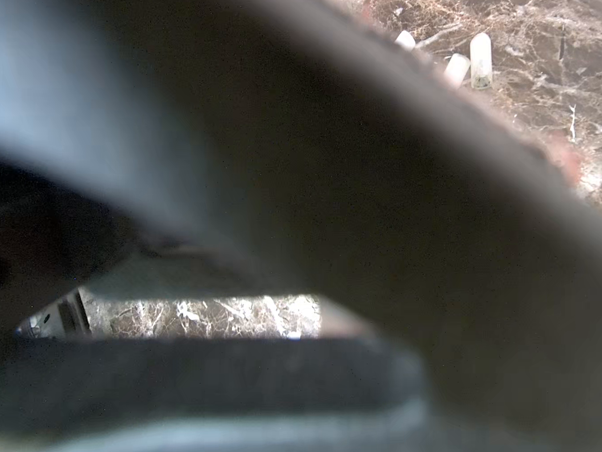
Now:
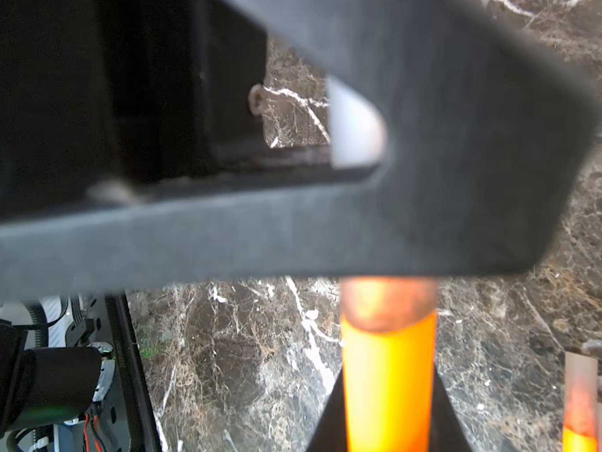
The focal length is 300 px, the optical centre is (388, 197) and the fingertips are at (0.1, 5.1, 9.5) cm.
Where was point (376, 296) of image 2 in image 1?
out of view
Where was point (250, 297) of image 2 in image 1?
[224, 315]
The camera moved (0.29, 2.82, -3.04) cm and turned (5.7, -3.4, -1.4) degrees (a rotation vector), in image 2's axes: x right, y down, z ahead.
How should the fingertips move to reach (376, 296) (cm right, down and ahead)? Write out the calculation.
Match in image 1: out of view, so can't triangulate
Depth by eye ≈ 4.3 cm
Right of the camera = (x - centre x) * depth / focal length = (376 - 388) * 4.3 / 300 = -0.2 cm
Down from the camera = (y - centre y) * depth / focal length = (296 - 197) * 4.3 / 300 = 1.4 cm
From the fingertips = (right, down, depth) - fingertips = (-0.2, 1.4, 4.3) - (0.1, 5.1, 9.5) = (-0.3, -3.7, -5.2) cm
If I closed now, would that point be between the fingertips? no
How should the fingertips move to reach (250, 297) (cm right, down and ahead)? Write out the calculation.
Match in image 1: (224, 315)
Lens distortion: small
With the camera's turn undone = (224, 315) rotated by (-5.7, 3.4, 1.4) degrees = (237, 343)
Disparity in y = 343 - 297 = 46 px
Pixels from centre = 343 - 197 = 146 px
Depth = (focal length * move down - pixels from centre * move ahead) / disparity = (300 * 2.82 - 146 * (-3.04)) / 46 = (846 - (-443.84)) / 46 = 1289.84 / 46 = 28.0 cm
Right of the camera ≈ -12.9 cm
Down from the camera ≈ 8.8 cm
From the fingertips = (right, down, depth) - fingertips = (-12.9, 8.8, 28.0) - (0.1, 5.1, 9.5) = (-13.0, 3.7, 18.5) cm
If I closed now, would that point be between the fingertips? no
